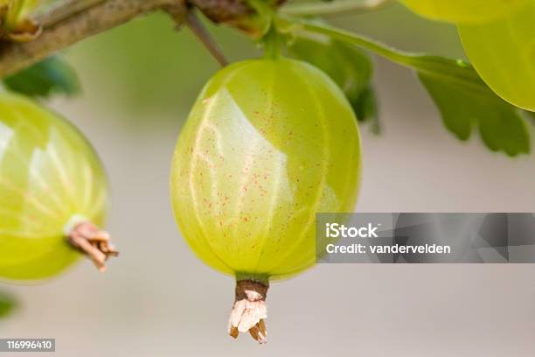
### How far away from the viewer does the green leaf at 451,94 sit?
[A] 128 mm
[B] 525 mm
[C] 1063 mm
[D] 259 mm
A

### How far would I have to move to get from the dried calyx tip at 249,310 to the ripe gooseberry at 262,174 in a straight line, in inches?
0.5 in

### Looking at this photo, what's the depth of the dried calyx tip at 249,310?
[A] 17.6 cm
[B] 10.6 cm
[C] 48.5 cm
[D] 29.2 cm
B

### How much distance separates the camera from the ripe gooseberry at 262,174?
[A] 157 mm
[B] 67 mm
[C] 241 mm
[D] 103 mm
D

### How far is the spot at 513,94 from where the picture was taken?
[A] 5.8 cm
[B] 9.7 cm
B

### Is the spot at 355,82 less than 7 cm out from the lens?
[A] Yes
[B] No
B

